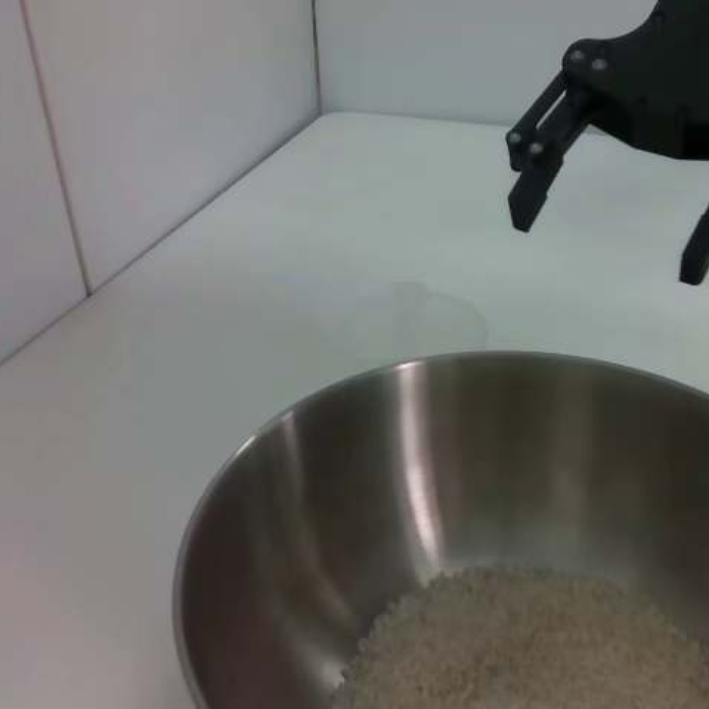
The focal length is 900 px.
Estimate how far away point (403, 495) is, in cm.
37.9
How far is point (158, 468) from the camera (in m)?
0.461
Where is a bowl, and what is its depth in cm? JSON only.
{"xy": [510, 443], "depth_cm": 38.3}
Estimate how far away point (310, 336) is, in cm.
56.5
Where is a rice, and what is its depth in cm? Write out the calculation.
Pixel: (538, 650)
Edges: (367, 637), (693, 637)
Apparent span = 693 - 367 = 326 px
Real span ≈ 12.8 cm
Depth = focal length * real span / apparent span = 900 * 12.8 / 326 = 35.3 cm
